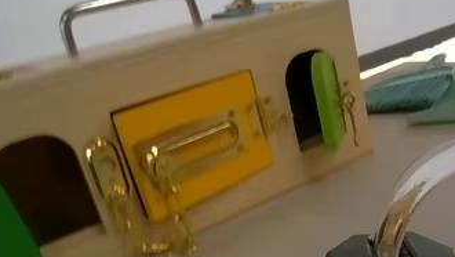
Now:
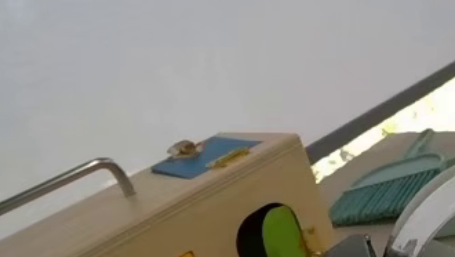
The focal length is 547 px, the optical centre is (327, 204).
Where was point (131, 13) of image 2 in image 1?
out of view
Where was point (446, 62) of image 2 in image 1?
out of view
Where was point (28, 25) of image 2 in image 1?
out of view
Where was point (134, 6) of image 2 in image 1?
out of view
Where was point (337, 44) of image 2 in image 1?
out of view
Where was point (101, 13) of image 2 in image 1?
out of view
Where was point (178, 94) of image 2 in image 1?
out of view
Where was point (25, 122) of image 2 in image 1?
out of view
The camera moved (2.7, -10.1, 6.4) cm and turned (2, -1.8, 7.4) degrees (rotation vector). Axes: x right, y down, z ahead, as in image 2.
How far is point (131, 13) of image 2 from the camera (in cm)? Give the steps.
Match in image 1: out of view, so can't triangulate
Depth ≈ 64.6 cm
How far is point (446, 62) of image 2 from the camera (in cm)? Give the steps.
Match in image 1: out of view, so can't triangulate
Depth ≈ 104.9 cm
